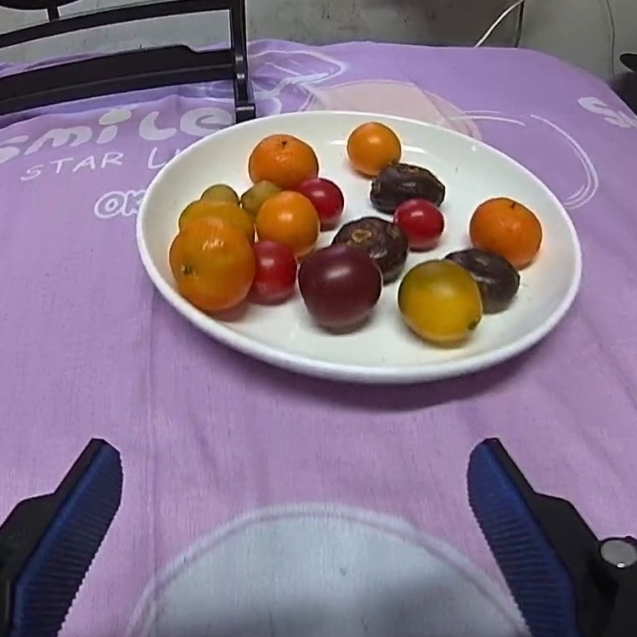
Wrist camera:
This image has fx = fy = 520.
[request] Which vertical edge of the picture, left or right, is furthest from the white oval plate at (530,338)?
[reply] Left
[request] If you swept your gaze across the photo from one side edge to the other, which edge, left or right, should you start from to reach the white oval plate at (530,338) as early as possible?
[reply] Right
